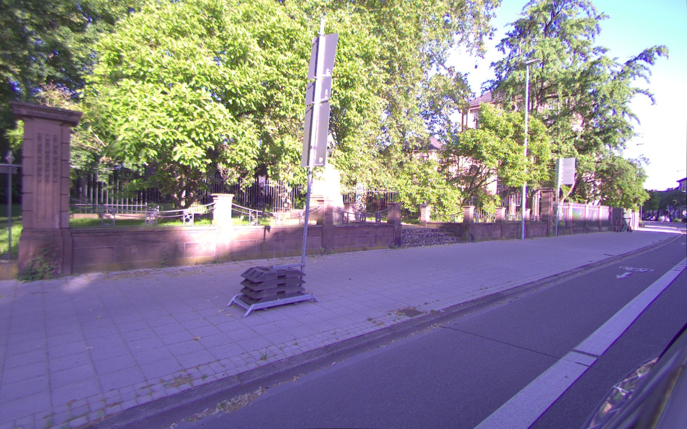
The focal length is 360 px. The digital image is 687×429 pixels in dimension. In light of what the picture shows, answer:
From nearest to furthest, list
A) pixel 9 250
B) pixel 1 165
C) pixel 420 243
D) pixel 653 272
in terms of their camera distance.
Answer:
pixel 1 165
pixel 9 250
pixel 653 272
pixel 420 243

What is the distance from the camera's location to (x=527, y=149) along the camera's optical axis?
19082mm

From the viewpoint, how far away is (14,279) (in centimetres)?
562

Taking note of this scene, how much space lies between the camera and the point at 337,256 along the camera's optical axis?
9.19 metres

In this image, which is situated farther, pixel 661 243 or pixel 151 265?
pixel 661 243

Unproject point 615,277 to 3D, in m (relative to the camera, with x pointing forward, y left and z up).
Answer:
(8.33, -6.50, -1.51)

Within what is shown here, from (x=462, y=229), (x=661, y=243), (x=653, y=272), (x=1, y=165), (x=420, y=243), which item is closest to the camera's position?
(x=1, y=165)

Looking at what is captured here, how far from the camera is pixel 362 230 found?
1077cm

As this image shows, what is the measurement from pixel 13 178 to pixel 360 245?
309 inches

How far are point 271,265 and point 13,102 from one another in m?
5.01

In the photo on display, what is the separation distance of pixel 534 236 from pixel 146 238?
1827 cm

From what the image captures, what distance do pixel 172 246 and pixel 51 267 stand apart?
1.94 m

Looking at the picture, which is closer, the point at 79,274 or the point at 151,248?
the point at 79,274

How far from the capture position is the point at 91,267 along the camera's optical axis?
6.35 meters

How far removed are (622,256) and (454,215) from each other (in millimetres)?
7166

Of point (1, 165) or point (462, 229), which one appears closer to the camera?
point (1, 165)

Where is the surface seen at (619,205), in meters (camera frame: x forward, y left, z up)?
(31.87, -25.18, 0.46)

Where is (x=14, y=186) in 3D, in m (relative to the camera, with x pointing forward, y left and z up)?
(5.72, 5.23, 0.37)

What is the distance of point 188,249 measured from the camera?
24.4 feet

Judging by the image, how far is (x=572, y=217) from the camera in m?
23.4

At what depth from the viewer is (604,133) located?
26004 millimetres

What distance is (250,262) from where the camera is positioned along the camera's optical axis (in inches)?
308

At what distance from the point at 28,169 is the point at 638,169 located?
38.0 meters
